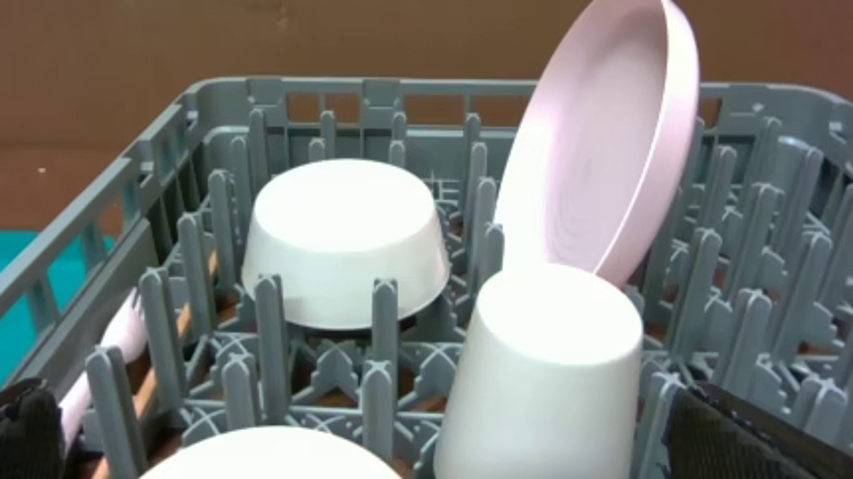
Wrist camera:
Please estimate how far the white bowl at 345,222 lies ahead of the gripper tips along its pointing axis. Answer in cm. Use a full sentence. Along the tool axis, the white bowl at 345,222 sits beyond the tool tip by 21.5 centimetres.
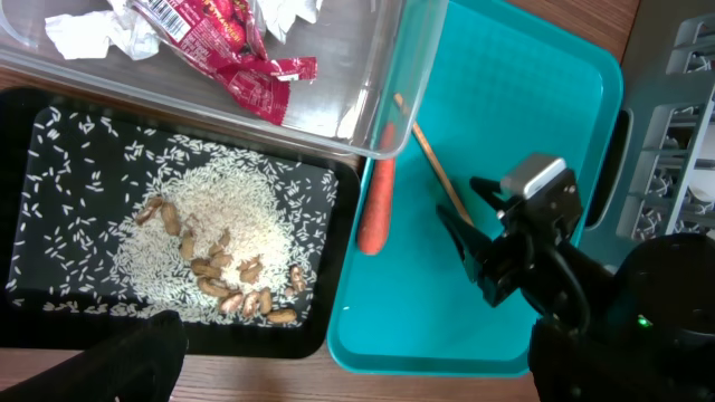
Please estimate how far the chopstick lies ahead of the gripper tips along its pointing axis. Answer in cm. Use a full sentence. Along the tool axis, the chopstick sits beyond the tool tip by 28.8 centimetres.
